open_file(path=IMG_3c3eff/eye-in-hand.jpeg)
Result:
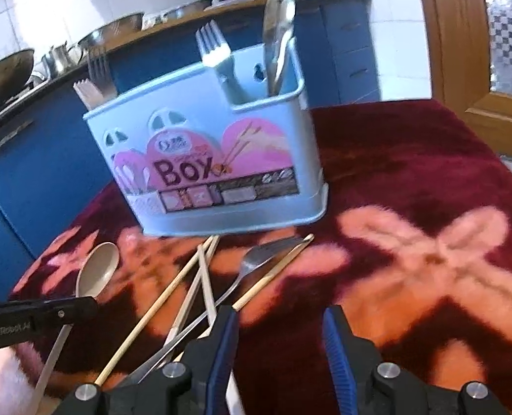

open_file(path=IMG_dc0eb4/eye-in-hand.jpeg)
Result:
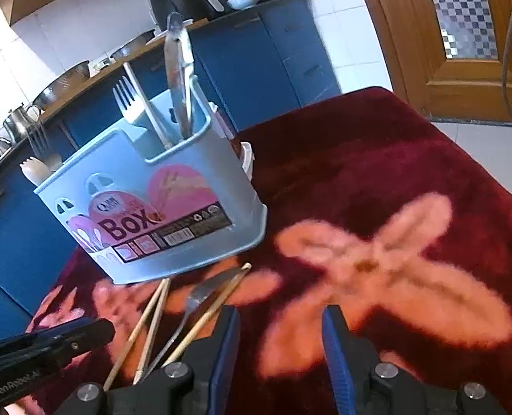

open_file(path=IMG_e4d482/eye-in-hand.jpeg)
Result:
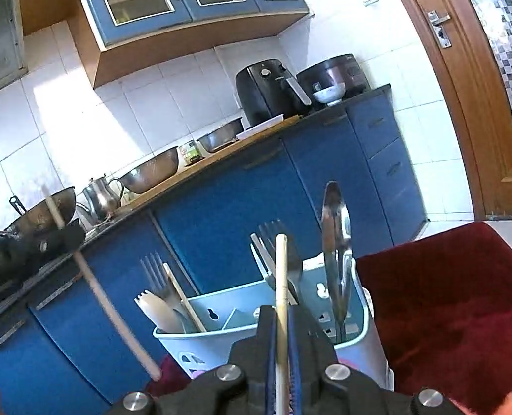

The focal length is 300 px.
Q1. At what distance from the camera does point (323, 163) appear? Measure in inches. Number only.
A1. 41.7

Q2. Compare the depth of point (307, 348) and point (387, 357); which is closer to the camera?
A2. point (307, 348)

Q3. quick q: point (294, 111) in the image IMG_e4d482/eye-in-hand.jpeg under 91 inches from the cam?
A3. Yes.

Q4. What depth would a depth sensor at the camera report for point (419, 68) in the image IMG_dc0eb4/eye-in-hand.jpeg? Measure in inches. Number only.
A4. 46.5

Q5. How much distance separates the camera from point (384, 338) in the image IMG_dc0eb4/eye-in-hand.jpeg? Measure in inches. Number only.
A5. 5.3

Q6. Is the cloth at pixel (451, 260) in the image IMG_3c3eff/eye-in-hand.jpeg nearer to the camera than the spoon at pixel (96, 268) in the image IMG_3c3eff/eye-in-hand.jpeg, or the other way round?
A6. cloth

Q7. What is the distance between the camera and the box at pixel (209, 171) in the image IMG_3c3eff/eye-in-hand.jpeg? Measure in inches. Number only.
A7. 9.4

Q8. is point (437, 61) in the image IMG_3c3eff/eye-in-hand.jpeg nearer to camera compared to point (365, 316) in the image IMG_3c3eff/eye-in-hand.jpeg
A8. No.

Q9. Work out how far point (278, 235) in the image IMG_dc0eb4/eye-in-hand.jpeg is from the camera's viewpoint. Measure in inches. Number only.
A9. 9.9

